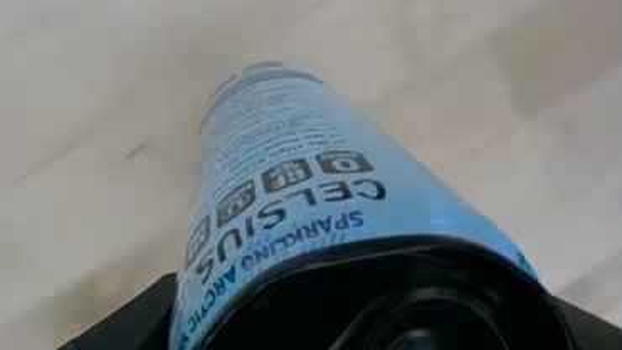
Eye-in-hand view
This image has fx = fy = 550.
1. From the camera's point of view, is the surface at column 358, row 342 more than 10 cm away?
no
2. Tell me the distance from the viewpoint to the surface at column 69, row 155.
around 21.8 cm
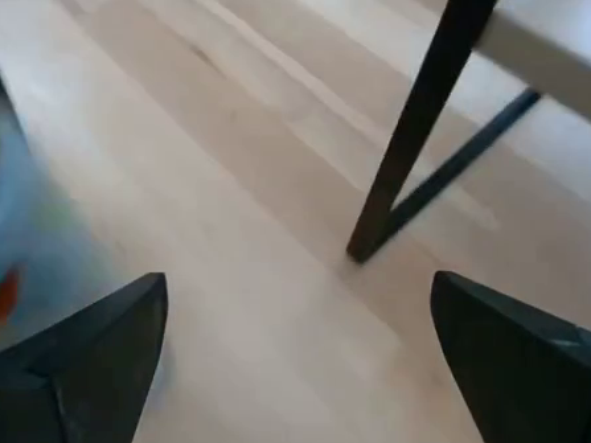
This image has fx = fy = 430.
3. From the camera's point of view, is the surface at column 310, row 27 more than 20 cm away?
yes
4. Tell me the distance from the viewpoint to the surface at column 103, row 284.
around 21.2 cm
